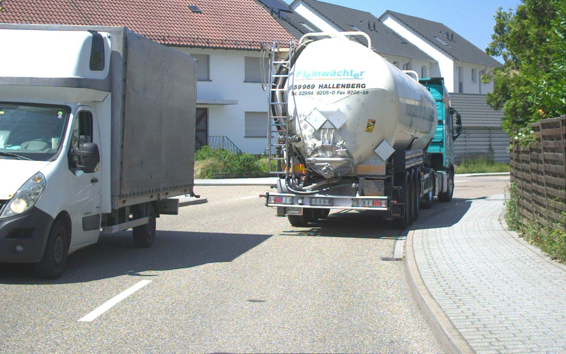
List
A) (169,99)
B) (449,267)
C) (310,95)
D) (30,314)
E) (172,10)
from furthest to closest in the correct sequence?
(172,10), (310,95), (169,99), (449,267), (30,314)

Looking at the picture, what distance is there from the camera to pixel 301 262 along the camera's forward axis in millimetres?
14608

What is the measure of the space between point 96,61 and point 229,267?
3295mm

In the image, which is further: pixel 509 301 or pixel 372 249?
pixel 372 249

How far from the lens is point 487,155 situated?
6062cm

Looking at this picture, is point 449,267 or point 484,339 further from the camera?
point 449,267

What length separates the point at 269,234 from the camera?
19359mm

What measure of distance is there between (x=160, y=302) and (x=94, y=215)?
278 cm

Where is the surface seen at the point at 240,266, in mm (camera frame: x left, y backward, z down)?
(565, -14001, 1279)

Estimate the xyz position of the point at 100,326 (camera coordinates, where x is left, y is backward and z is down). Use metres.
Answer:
(1.59, -8.90, 1.34)

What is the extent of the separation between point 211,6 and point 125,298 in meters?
42.9

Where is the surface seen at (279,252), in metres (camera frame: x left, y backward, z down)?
(0.02, -15.98, 1.24)

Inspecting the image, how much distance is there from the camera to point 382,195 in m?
18.4

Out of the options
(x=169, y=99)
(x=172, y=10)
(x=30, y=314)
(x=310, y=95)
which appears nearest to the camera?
(x=30, y=314)

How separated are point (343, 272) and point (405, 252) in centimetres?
327

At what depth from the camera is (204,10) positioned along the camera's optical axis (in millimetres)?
51432

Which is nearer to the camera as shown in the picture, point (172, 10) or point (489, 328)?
point (489, 328)

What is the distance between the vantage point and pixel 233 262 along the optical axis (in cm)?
1441

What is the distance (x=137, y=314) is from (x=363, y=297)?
2.74m

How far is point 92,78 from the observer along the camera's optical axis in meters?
12.9

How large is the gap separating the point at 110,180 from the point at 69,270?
1.81m

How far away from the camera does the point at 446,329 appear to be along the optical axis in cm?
865

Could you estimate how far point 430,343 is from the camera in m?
8.42
